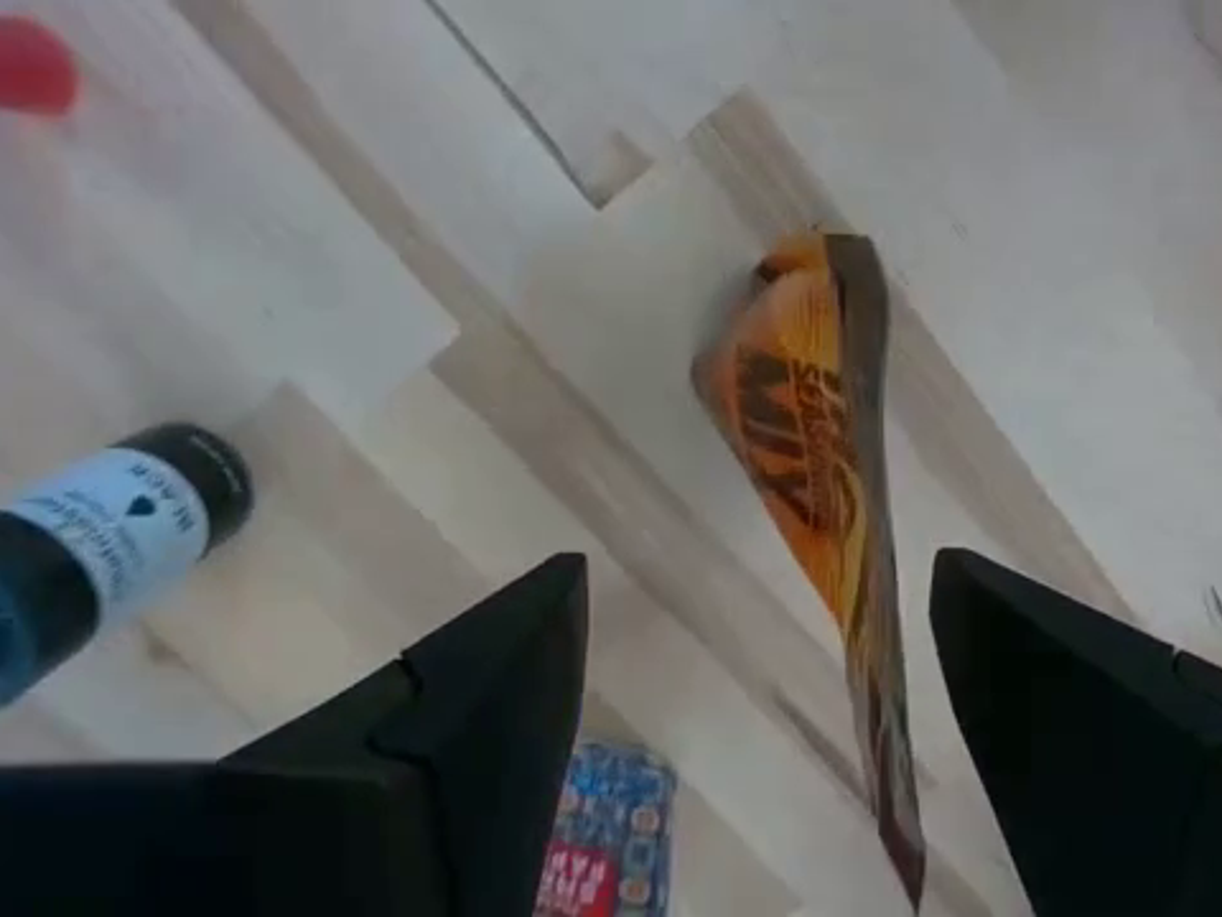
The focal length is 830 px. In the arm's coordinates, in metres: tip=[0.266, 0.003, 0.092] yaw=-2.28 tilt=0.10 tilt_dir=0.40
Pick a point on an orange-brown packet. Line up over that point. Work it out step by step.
Orange-brown packet: at (813, 459)
Where the gripper would land: (781, 474)
Gap right in the picture ≈ 0.005 m
Gap up in the picture ≈ 0.005 m
Picture right, in the arm's axes = (cos(yaw), sin(yaw)) = (cos(-2.28), sin(-2.28)) = (-0.651, -0.759)
Picture up, in the arm's axes = (-sin(yaw), cos(yaw)) = (0.759, -0.651)
Move = gap right · picture right + gap up · picture up = 0.005 · (-0.651, -0.759) + 0.005 · (0.759, -0.651) = (0.001, -0.007) m
Goal = tip + move = (0.266, 0.003) + (0.001, -0.007) = (0.267, -0.004) m
Length of the move = √(0.001² + (-0.007)²) = 0.007 m
Lined up before the move (within 0.02 m)? 0.007 < 0.02, so yes
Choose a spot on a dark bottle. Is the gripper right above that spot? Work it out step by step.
Dark bottle: at (67, 551)
Where the gripper would land: (781, 474)
Gap right in the picture ≈ -0.138 m
Gap up in the picture ≈ -0.017 m
Picture right, in the arm's axes = (cos(yaw), sin(yaw)) = (cos(-2.28), sin(-2.28)) = (-0.651, -0.759)
Picture up, in the arm's axes = (-sin(yaw), cos(yaw)) = (0.759, -0.651)
Move = gap right · picture right + gap up · picture up = -0.138 · (-0.651, -0.759) + (-0.017) · (0.759, -0.651) = (0.077, 0.116) m
Goal = tip + move = (0.266, 0.003) + (0.077, 0.116) = (0.343, 0.119) m
Length of the move = √(0.077² + 0.116²) = 0.139 m
Lined up (within 0.02 m)? 0.139 ≥ 0.02, so no
